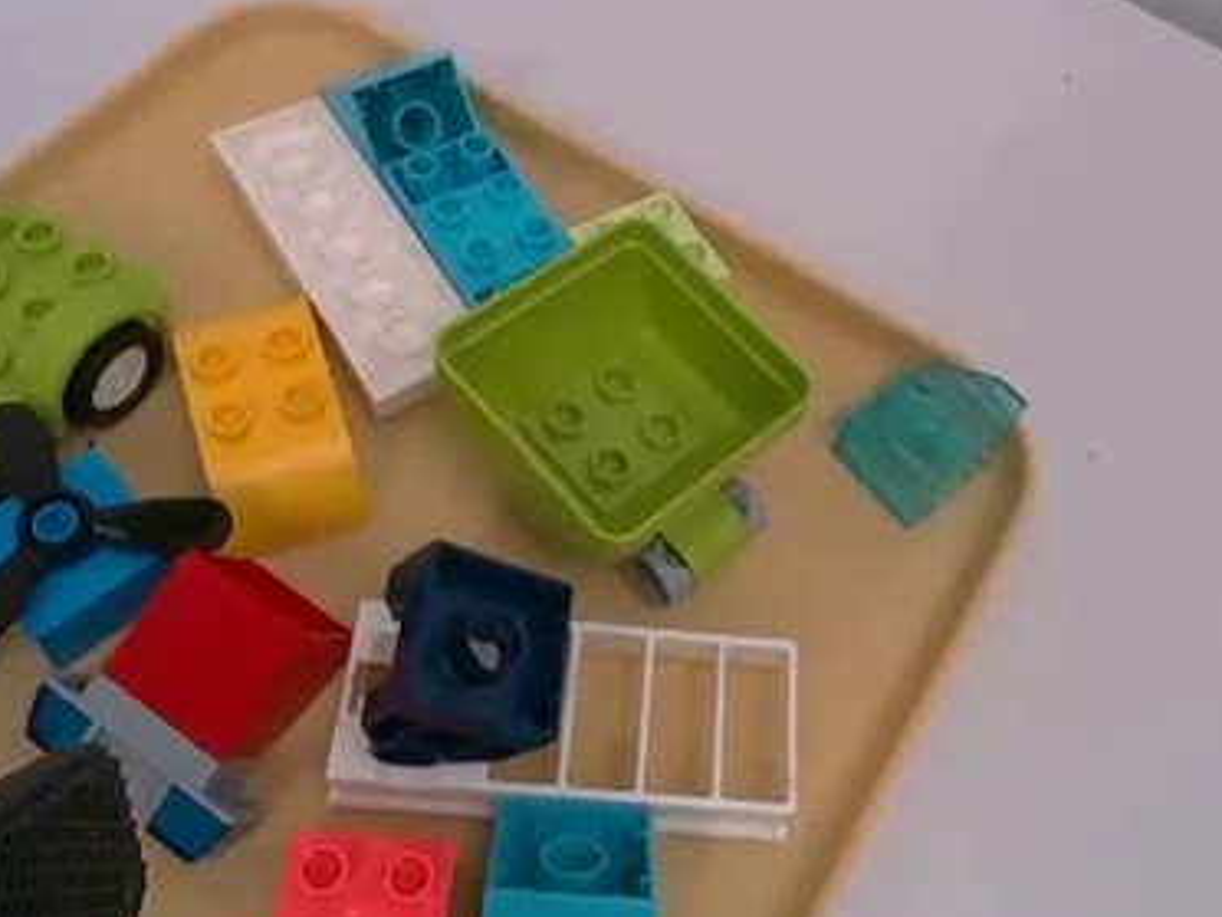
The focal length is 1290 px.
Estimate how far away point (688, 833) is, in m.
0.276
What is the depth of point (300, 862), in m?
0.242
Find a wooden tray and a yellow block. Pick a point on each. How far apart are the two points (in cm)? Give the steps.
Wooden tray: at (875, 596), depth: about 31.5 cm
Yellow block: at (264, 399), depth: about 29.4 cm
Difference across the image: about 15.1 cm
Depth difference = 31.5 - 29.4 = 2.1 cm
Total distance = sqrt(difference across the image^2 + depth difference^2) = sqrt(15.1^2 + 2.1^2) = 15.2 cm
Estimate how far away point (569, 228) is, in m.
0.339
